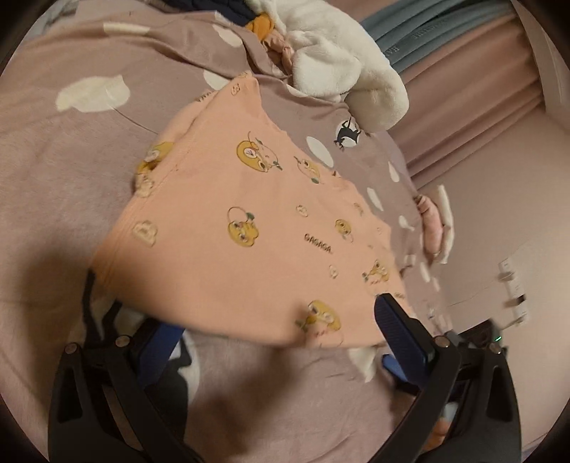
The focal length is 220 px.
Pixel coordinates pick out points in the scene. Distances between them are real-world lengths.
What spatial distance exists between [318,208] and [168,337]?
0.535 feet

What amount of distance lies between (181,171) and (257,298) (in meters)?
0.080

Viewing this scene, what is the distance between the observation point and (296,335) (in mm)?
119

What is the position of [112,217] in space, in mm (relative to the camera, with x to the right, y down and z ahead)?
(-86, -8, 83)

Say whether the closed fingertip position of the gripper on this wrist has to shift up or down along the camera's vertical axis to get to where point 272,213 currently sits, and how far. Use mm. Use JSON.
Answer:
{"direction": "up", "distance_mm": 49}

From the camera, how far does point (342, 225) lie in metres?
0.216

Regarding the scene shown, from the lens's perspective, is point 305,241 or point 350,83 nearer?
point 305,241

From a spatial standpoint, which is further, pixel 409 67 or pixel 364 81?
pixel 409 67

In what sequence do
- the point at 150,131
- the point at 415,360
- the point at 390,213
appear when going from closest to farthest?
the point at 415,360 < the point at 150,131 < the point at 390,213

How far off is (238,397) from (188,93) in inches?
9.72

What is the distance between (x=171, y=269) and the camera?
0.274 ft

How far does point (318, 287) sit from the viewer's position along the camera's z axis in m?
0.156

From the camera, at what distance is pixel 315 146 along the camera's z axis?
335 millimetres

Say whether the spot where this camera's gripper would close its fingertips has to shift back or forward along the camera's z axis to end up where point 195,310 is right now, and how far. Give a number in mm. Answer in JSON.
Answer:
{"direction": "back", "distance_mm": 46}

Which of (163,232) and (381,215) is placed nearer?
(163,232)

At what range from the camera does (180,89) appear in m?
0.161

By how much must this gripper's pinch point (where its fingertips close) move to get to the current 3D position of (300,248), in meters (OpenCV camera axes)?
(0.011, -0.024, 0.030)

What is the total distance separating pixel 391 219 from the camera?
0.483 meters

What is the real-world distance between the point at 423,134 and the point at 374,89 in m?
1.048

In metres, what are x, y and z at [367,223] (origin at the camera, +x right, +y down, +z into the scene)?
(0.107, -0.013, 0.274)

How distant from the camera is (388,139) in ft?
3.413

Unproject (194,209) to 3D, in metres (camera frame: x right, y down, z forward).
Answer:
(-0.047, -0.012, 0.106)

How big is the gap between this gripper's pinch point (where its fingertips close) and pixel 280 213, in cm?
5.8

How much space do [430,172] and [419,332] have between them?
5.568ft

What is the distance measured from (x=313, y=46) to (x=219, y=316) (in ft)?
1.562

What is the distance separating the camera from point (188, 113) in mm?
124

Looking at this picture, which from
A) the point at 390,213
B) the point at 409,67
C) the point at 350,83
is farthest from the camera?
the point at 409,67
